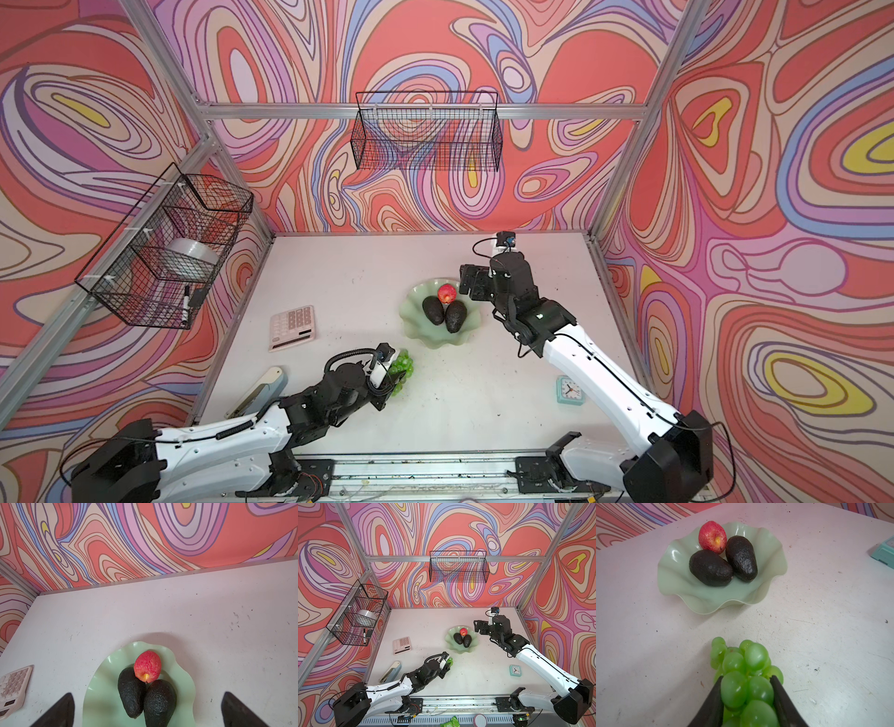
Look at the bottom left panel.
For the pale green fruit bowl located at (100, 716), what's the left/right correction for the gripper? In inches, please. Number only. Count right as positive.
-3.6
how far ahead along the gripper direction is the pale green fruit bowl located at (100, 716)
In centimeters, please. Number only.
13.8
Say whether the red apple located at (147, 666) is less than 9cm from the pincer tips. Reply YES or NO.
NO
